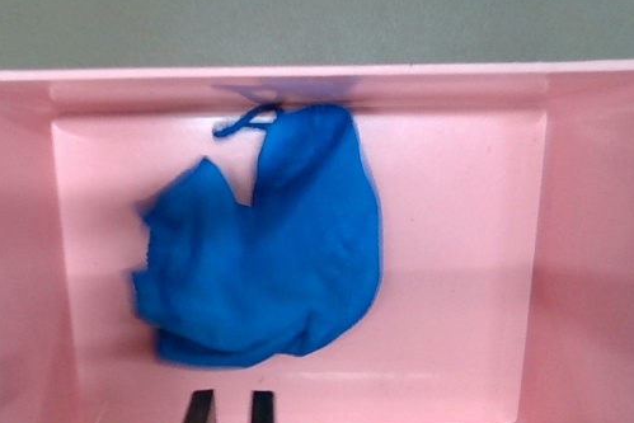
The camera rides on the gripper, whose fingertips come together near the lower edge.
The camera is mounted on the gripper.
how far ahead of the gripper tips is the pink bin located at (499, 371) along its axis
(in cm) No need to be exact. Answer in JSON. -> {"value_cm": 16}
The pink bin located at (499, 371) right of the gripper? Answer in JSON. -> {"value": true}
